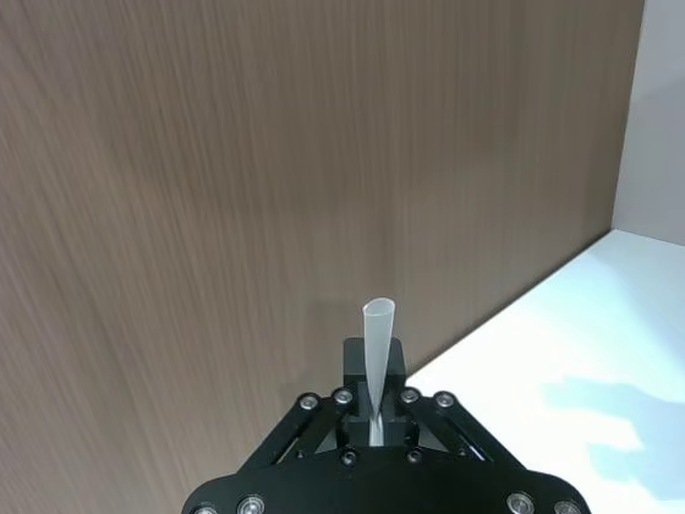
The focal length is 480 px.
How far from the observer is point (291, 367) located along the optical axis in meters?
0.37

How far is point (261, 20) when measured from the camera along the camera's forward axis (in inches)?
10.75

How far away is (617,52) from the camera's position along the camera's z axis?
0.56 meters

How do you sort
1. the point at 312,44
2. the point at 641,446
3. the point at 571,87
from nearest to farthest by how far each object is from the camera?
the point at 312,44
the point at 641,446
the point at 571,87

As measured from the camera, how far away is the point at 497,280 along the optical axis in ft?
1.78

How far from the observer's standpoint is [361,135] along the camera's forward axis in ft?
1.14

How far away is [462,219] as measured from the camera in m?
0.46

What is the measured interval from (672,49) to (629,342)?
0.35 meters

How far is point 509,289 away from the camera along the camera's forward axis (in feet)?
1.87

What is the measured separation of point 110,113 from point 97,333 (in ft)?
0.39

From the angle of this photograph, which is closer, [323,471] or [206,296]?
[323,471]

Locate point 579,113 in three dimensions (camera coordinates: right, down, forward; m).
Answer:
(0.275, -0.167, 0.546)

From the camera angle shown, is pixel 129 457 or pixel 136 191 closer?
pixel 136 191

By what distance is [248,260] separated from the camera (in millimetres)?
319

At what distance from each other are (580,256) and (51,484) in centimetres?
65.7

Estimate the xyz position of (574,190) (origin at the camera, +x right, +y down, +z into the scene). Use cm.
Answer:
(29.6, -8.5, 60.3)

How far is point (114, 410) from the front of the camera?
28.9cm

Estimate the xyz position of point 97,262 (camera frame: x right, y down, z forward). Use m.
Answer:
(-0.130, 0.003, 0.257)

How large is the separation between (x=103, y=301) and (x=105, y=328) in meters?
0.02

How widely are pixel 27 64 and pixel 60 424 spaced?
0.617ft

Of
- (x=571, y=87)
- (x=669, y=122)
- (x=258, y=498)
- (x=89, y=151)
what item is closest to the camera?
(x=258, y=498)

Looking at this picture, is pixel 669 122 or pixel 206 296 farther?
pixel 669 122

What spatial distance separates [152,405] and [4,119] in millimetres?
181
